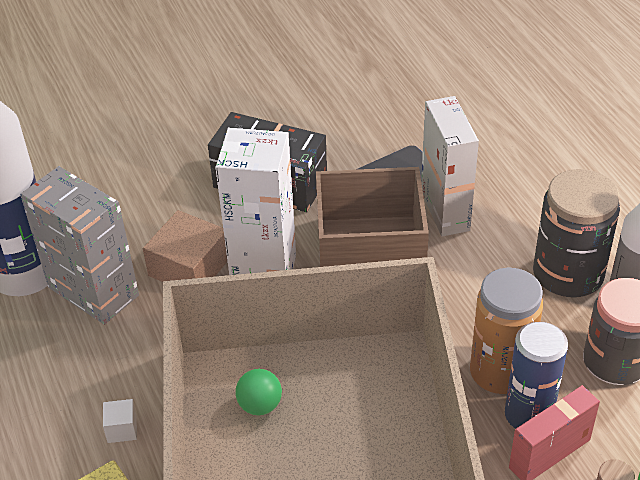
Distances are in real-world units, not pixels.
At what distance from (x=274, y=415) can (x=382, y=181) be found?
13.40 inches

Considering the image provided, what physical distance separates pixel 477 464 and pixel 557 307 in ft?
1.131

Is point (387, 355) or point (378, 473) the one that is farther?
point (387, 355)

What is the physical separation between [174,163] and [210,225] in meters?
0.193

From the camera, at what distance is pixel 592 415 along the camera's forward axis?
3.897ft

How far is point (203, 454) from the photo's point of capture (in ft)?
4.025

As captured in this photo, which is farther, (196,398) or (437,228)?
(437,228)

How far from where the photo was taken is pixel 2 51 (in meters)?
1.751

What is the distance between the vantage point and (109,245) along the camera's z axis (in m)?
1.299

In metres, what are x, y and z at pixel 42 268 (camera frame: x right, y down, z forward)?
(-0.339, 0.035, 1.386)

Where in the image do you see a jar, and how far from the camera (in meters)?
(576, 232), 1.285 meters

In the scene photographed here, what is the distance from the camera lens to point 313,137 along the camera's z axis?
1.470m

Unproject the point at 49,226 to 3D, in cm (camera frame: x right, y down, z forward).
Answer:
(-30.8, -1.5, 129.1)

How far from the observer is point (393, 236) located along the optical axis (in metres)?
1.337

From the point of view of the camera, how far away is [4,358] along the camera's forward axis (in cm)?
133.1

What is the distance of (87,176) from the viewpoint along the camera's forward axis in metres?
1.547

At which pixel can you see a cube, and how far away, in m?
(119, 421), 1.225 m

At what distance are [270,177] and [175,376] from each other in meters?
0.240

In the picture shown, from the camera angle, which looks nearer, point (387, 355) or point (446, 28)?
point (387, 355)
